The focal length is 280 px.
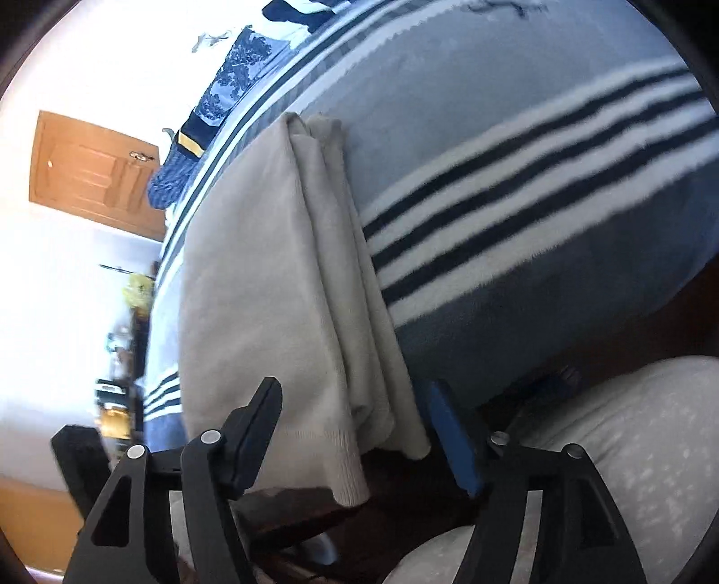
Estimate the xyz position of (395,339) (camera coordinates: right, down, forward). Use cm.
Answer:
(2.2, 1.5, 14.6)

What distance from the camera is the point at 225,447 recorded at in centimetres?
7.2

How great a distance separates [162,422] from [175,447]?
0.372 feet

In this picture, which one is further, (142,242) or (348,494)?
(142,242)

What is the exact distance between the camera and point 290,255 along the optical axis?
15.7 centimetres

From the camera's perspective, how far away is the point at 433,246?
5.67 inches

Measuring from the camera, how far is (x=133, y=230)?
1931 mm

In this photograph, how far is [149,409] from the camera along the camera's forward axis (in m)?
0.569

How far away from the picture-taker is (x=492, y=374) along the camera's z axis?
115 millimetres

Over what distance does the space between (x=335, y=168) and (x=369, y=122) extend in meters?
0.061

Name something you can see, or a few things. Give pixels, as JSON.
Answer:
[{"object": "wooden door", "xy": [90, 175]}]

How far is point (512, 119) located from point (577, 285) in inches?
4.26

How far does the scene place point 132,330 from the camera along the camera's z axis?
4.344 ft

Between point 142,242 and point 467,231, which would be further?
point 142,242

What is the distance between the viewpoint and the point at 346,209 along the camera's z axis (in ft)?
0.562

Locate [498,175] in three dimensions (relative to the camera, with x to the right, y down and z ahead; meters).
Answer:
(0.079, -0.074, 0.124)

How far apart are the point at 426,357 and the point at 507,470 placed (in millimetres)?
80
